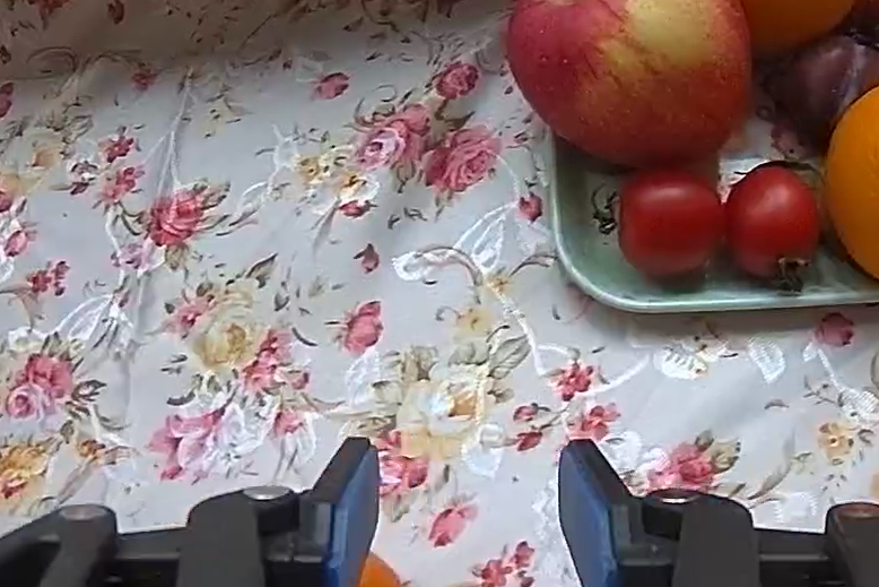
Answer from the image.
From the camera, how far is the cherry tomato at pixel (670, 216)? Tell me briefly. -> Roughly 9.6 in.
How far does the camera sit from the red apple at pixel (626, 42)? Answer in a sentence. -> Its depth is about 8.8 in.
the cherry tomato at pixel (670, 216), width
Tell me briefly. -> Somewhere near 1.2 in.
I want to know how far the green tray is from the camera. Answer in a sentence. -> That's 10.7 in.
